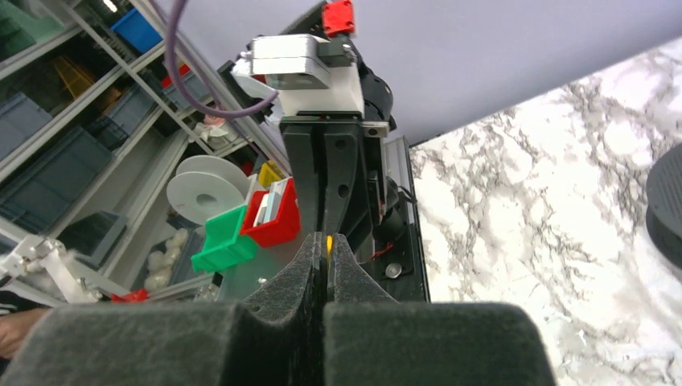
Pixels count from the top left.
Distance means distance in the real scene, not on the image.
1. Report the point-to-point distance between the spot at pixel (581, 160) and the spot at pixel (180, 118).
About 239.7 cm.
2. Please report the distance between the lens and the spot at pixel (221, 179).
About 85.2 cm.
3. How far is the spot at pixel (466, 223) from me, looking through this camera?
About 60.1 cm.
